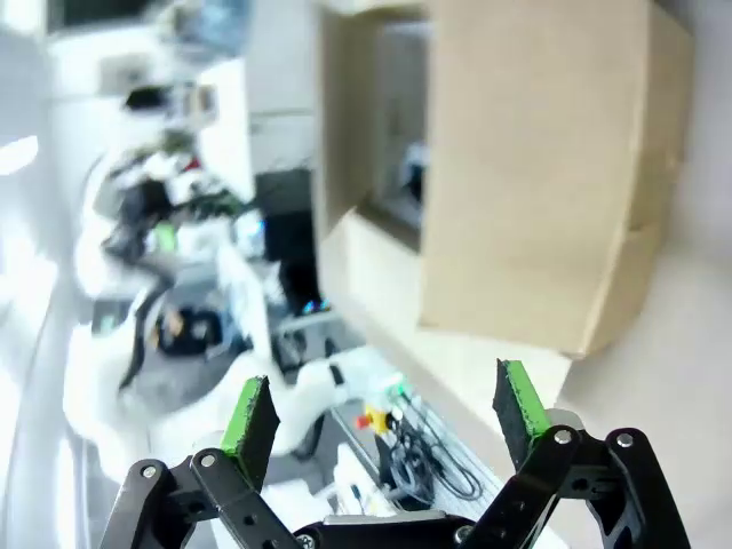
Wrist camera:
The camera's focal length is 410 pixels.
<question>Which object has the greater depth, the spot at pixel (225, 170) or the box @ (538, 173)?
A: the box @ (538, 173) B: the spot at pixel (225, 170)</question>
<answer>B: the spot at pixel (225, 170)</answer>
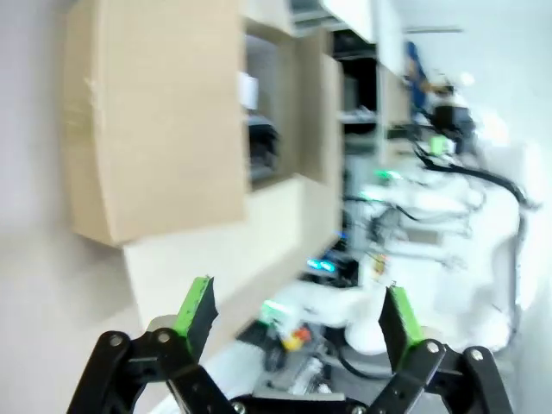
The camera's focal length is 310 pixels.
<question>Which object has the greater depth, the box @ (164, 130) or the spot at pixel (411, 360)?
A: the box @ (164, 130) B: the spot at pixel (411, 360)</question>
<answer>A: the box @ (164, 130)</answer>
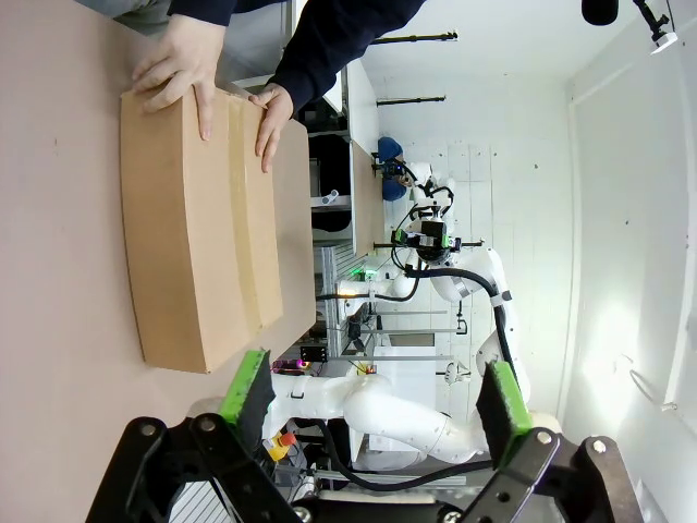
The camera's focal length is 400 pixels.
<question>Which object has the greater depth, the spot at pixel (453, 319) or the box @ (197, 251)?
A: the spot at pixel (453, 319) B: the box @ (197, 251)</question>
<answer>A: the spot at pixel (453, 319)</answer>
